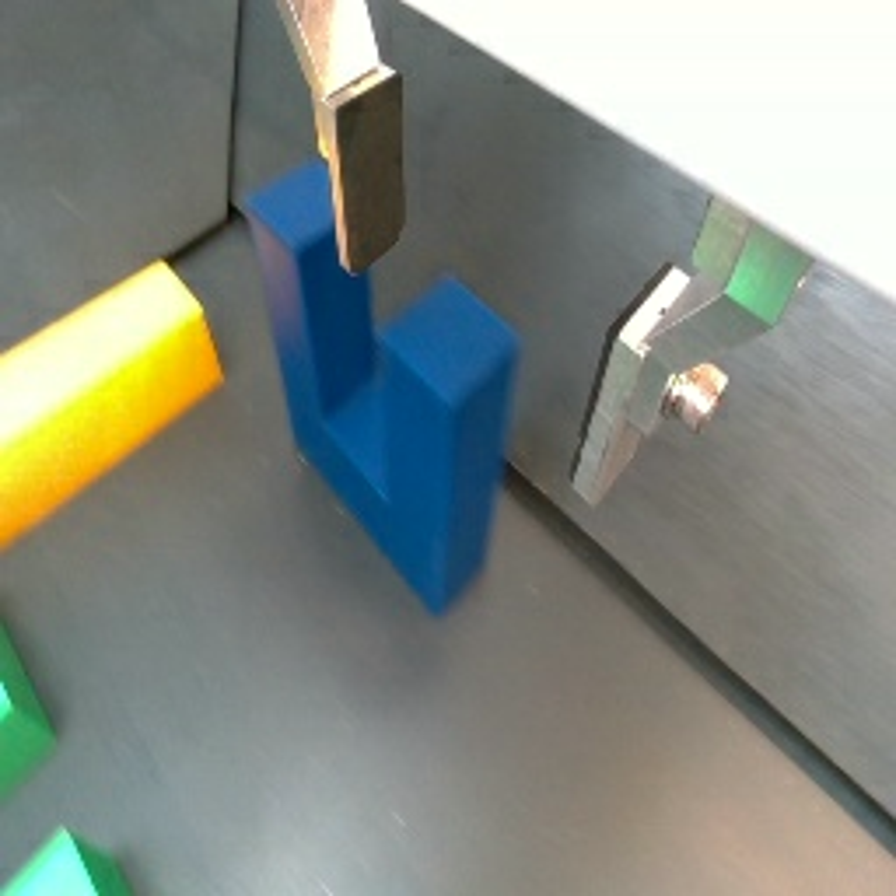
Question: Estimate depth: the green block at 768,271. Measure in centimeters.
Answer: ~8.8 cm

